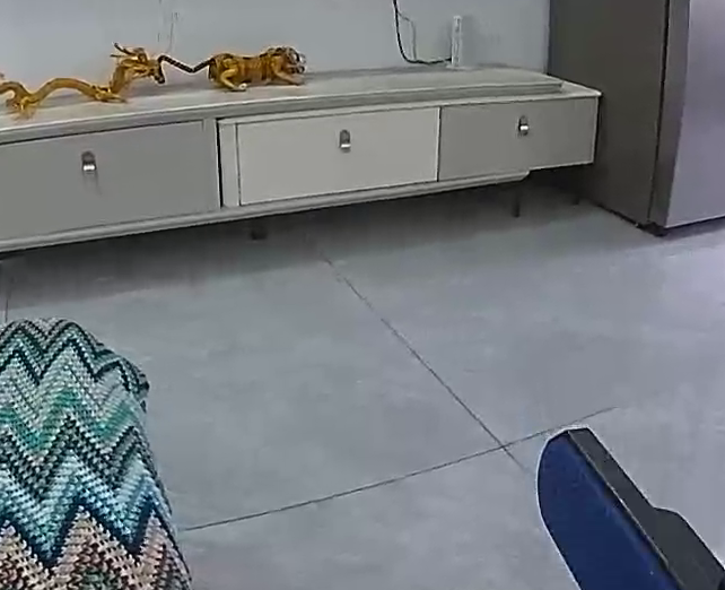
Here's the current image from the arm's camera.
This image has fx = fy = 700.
Do you think the surface at <553, 564> or the surface at <614, 367> is closer to the camera?
The surface at <553, 564>.

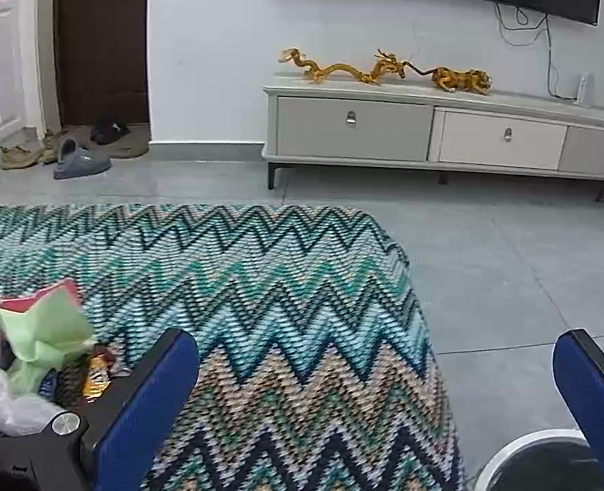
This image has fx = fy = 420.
Do you think the surface at <552, 25> or the surface at <386, 265> is closer to the camera?
The surface at <386, 265>.

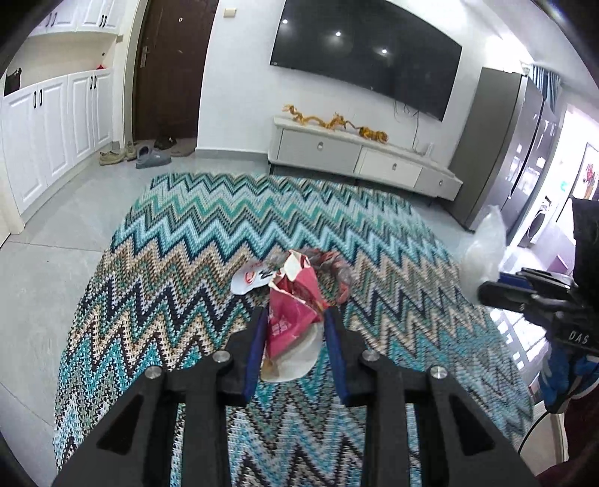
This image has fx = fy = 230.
Do you think the surface at <237, 296> or the surface at <281, 337> is closer to the camera?
The surface at <281, 337>.

